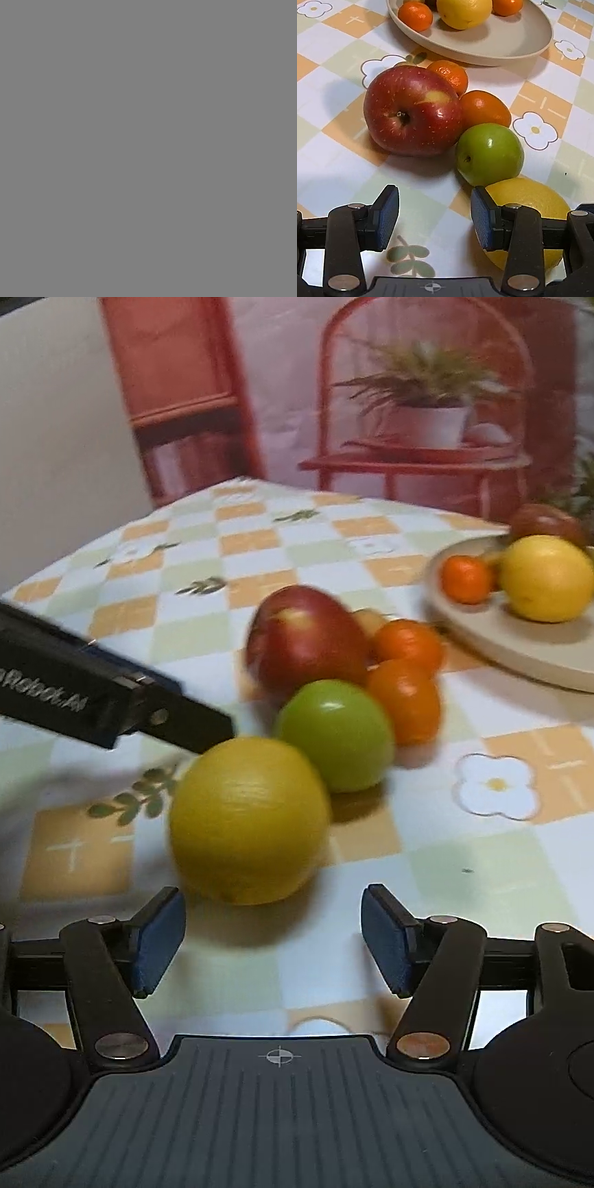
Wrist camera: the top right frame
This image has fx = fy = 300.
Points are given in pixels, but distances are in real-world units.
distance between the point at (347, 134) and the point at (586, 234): 18.7 cm
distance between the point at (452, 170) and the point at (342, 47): 16.9 cm
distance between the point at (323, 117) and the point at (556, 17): 36.5 cm
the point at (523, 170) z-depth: 23.7 cm
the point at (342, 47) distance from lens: 28.0 cm
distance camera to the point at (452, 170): 22.4 cm
